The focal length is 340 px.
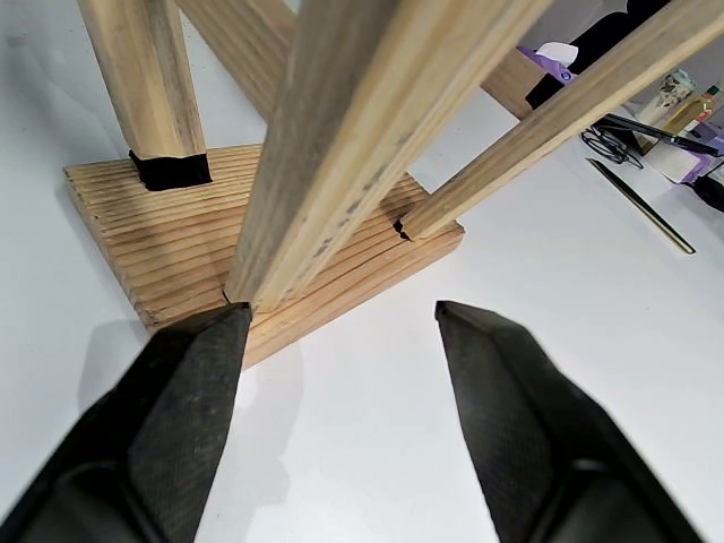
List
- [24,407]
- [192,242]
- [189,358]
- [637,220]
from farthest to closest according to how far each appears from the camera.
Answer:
[637,220] > [192,242] > [24,407] > [189,358]

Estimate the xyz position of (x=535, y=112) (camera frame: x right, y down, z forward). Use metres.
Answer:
(0.085, -0.084, 0.162)

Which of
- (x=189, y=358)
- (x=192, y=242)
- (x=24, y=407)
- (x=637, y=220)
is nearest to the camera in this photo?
(x=189, y=358)

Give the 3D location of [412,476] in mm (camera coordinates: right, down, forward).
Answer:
(25, 82, 151)

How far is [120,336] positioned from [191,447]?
0.104 meters

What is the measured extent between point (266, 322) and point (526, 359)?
0.375ft

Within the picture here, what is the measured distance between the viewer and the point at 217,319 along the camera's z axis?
0.081 metres

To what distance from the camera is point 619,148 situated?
61.8 centimetres

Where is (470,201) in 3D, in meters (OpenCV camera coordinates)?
(0.065, -0.051, 0.196)

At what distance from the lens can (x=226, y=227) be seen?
180 mm

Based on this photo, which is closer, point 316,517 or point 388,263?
point 316,517

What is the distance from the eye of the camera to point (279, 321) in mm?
156

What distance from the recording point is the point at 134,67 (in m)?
0.139

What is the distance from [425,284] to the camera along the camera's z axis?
231mm

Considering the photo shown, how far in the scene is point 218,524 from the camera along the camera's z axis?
12.1 cm

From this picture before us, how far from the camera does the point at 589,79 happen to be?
142mm

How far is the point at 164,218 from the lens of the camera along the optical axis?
171mm

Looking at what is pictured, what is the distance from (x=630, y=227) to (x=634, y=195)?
0.373ft

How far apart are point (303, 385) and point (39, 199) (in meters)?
0.161

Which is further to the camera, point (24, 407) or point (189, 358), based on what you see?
point (24, 407)

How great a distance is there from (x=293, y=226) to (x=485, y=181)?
0.134m

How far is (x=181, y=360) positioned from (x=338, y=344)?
0.117m

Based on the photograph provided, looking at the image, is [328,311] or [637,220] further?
[637,220]
